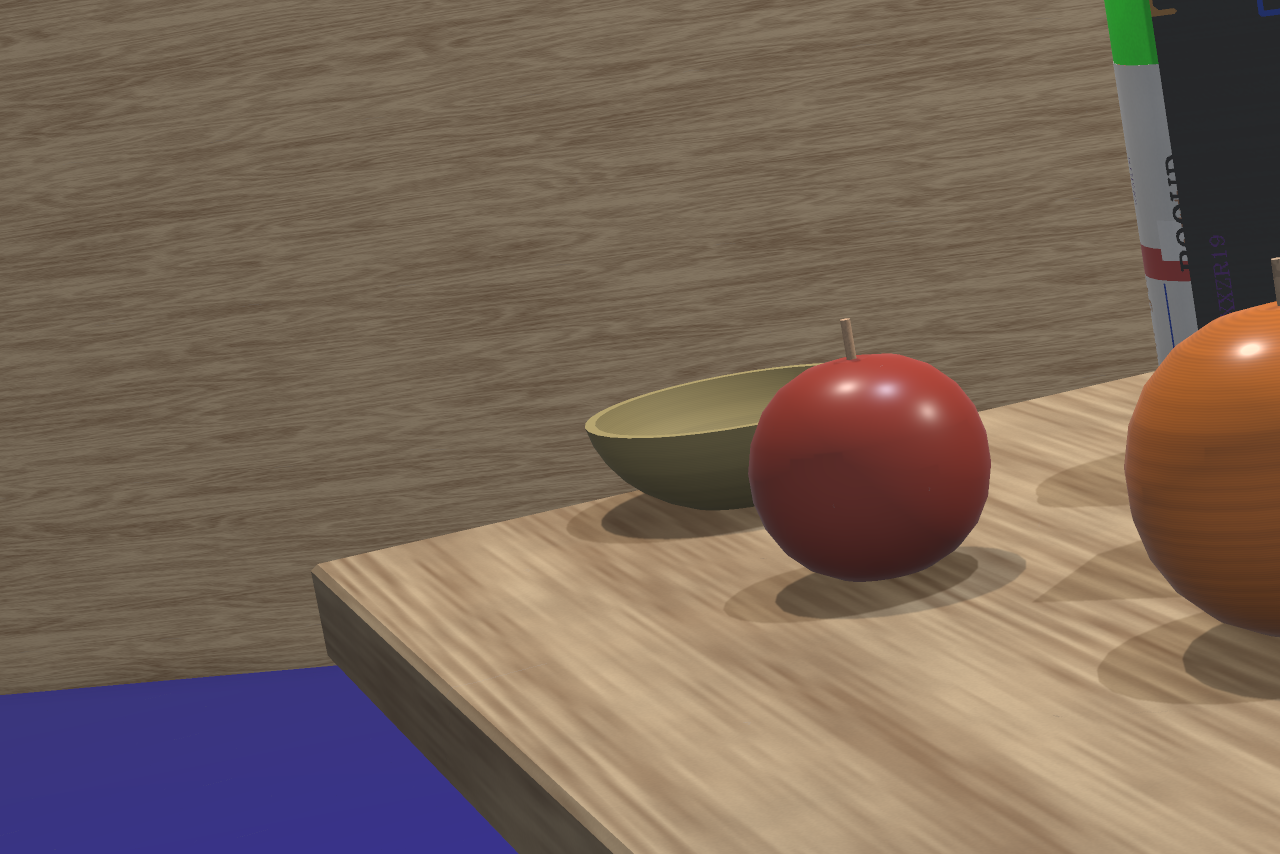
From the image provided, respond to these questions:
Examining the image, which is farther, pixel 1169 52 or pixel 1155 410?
pixel 1169 52

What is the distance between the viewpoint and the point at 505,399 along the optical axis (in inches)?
174.54

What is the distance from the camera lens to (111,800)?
13.517ft

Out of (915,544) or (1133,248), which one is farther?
(1133,248)

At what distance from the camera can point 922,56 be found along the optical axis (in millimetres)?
4156

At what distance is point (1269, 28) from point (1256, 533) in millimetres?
154

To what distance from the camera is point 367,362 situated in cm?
448.4

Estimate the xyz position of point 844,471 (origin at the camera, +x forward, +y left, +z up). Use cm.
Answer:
(83.5, -5.0, -1.1)

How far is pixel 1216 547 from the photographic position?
0.717 meters

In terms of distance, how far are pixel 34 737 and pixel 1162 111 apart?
3745 millimetres

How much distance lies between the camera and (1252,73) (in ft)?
2.669

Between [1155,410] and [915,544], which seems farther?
[915,544]

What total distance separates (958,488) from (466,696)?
131mm

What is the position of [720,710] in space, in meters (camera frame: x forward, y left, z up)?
(0.769, -0.018, -0.064)

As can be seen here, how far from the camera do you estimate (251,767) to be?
4.156m

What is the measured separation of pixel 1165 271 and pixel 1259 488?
222 mm

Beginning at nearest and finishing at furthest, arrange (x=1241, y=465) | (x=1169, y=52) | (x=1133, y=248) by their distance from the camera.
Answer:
(x=1241, y=465), (x=1169, y=52), (x=1133, y=248)

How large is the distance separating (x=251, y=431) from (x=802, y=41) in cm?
93.5

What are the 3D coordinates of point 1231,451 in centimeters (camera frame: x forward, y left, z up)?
(71.1, -12.3, -0.5)

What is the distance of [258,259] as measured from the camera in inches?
177.15

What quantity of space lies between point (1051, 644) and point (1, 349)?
399.8cm

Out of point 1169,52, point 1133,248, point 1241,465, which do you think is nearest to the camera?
point 1241,465

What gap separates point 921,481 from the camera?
2.742ft
